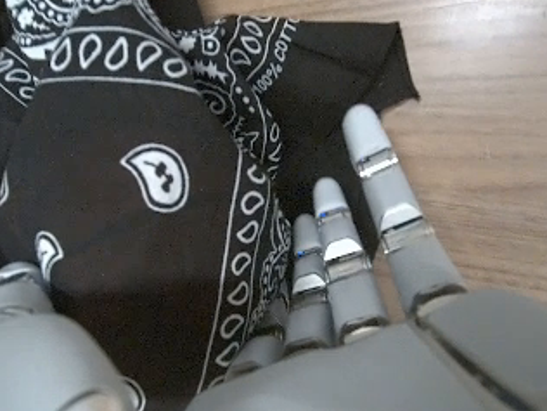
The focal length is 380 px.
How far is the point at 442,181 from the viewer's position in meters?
0.20

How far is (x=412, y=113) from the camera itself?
0.20 m

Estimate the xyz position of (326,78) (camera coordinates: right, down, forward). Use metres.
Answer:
(0.023, -0.051, 0.183)

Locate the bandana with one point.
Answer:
[127, 179]

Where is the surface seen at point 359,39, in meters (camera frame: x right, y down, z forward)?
(0.038, -0.067, 0.188)

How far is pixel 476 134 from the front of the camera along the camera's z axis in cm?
19.2

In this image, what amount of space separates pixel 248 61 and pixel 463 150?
4.26 inches

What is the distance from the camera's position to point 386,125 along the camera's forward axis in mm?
208

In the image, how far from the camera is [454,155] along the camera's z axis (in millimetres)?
197

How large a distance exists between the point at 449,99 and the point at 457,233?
6.0 cm

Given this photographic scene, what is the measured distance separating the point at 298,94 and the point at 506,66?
0.296 feet

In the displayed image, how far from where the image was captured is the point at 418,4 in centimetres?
19.4

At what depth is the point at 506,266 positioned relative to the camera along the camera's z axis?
19.5cm

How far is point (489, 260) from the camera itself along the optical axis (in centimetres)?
19.8

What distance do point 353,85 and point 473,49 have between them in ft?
0.18
